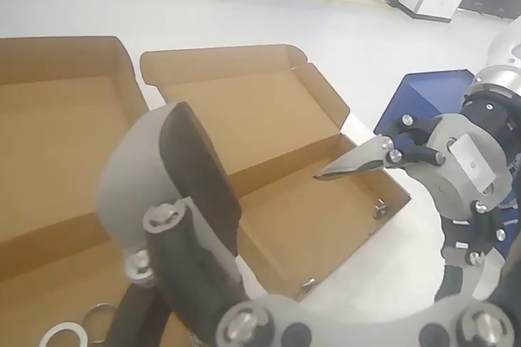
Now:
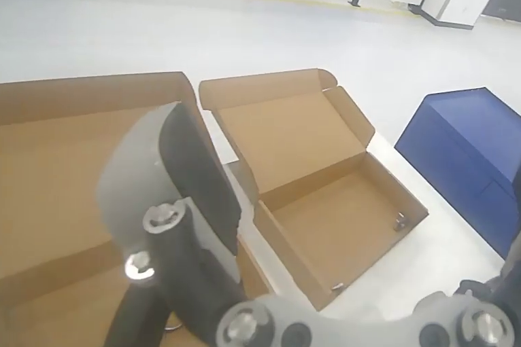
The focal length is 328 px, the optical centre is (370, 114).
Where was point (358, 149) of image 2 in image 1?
[332, 131]
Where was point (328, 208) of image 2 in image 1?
[298, 196]
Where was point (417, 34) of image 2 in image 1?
[395, 26]
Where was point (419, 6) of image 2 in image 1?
out of view
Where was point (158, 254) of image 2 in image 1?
on the gripper
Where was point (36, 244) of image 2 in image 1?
out of view
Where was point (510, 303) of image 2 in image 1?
on the gripper
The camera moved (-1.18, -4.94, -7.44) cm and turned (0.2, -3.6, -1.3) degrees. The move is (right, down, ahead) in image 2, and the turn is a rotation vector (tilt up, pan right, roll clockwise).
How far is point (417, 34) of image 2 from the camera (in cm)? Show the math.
Same point in image 1: (395, 26)
Lens distortion: small
Without the rotation = (395, 26) rotated by (-0.2, 3.6, 1.3) degrees = (418, 27)
Disparity in y = 27 - 34 = -7 px, too small to triangulate
Estimated depth: about 413.8 cm
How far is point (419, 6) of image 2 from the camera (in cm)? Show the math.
Same point in image 1: out of view, so can't triangulate
Estimated depth: about 479.4 cm
